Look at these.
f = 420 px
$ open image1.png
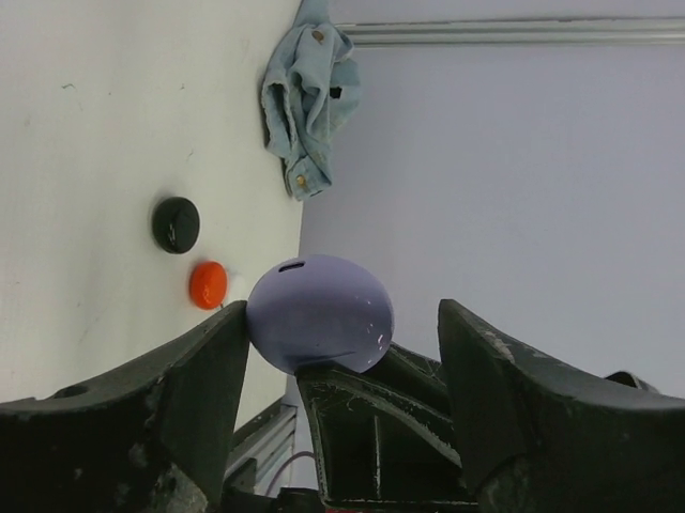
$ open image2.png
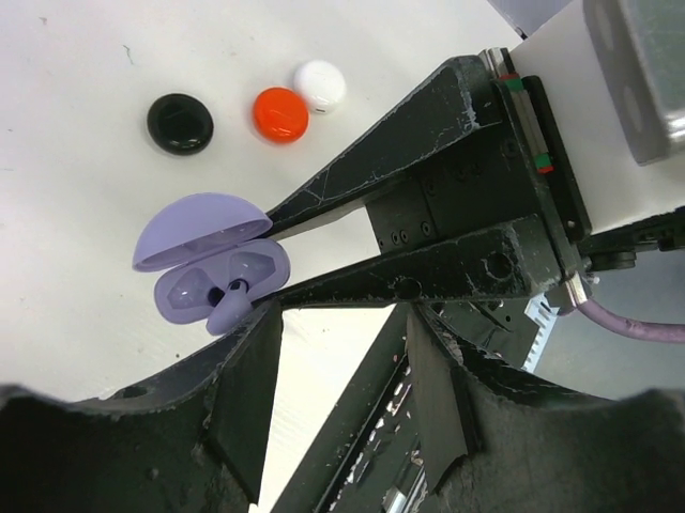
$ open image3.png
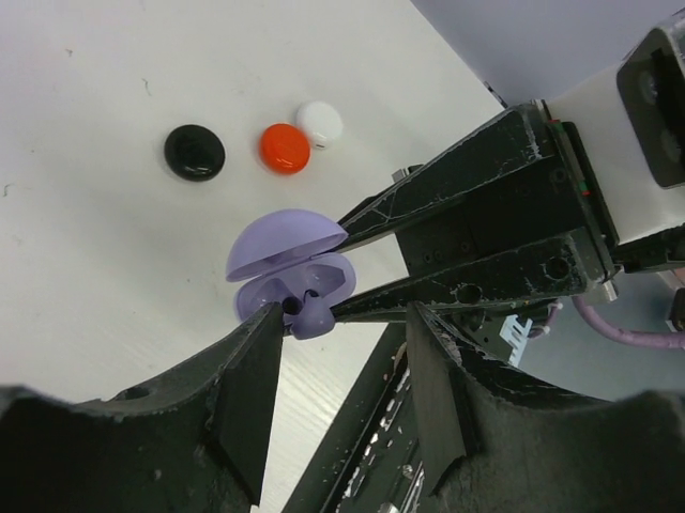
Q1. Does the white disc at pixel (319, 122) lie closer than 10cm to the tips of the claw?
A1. no

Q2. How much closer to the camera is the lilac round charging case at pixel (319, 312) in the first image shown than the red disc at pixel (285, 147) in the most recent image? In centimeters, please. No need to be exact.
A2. 26

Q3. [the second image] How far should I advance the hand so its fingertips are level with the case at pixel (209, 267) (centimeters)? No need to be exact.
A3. 1

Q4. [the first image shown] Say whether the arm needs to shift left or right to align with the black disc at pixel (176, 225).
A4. left

